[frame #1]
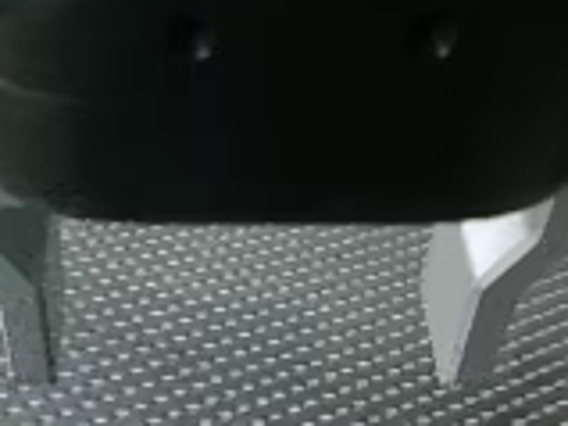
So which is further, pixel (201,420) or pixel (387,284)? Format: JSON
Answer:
{"result": "pixel (387,284)"}
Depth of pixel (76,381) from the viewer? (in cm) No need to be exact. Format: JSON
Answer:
{"result_cm": 64}
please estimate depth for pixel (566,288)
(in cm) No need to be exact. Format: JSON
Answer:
{"result_cm": 84}
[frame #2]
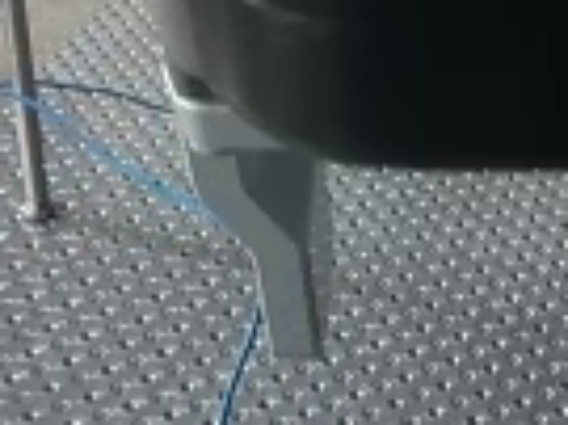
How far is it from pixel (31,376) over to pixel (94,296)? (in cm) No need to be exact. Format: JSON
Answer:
{"result_cm": 7}
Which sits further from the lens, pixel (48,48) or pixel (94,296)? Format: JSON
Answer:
{"result": "pixel (48,48)"}
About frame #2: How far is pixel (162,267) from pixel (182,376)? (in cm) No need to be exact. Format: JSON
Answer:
{"result_cm": 9}
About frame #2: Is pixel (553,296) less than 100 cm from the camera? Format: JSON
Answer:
{"result": true}
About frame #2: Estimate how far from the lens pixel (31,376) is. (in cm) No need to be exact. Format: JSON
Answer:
{"result_cm": 64}
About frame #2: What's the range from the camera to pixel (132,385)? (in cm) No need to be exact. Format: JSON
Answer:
{"result_cm": 63}
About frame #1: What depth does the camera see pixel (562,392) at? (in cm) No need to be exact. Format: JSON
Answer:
{"result_cm": 73}
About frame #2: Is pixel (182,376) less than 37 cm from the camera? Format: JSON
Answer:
{"result": false}
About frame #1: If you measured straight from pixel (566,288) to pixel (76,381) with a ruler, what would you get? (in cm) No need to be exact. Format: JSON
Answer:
{"result_cm": 39}
